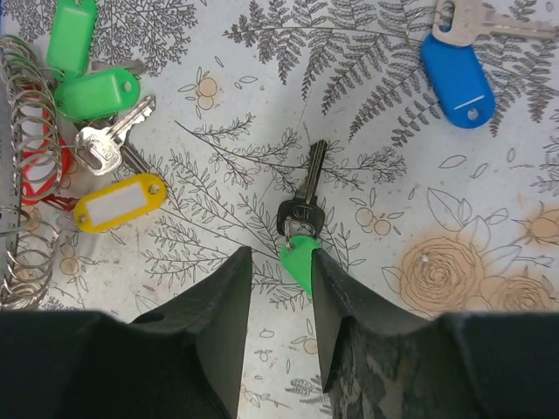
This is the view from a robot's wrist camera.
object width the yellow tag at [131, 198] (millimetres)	21
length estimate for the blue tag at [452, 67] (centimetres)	4.2
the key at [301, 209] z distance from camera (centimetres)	17.6
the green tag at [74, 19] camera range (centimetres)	17.8
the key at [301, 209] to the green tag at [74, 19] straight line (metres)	0.156
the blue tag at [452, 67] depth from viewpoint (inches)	6.1
